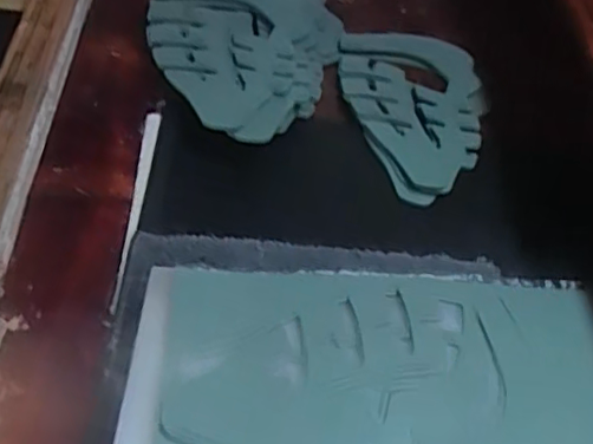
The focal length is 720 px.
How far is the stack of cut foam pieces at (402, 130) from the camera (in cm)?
56.4
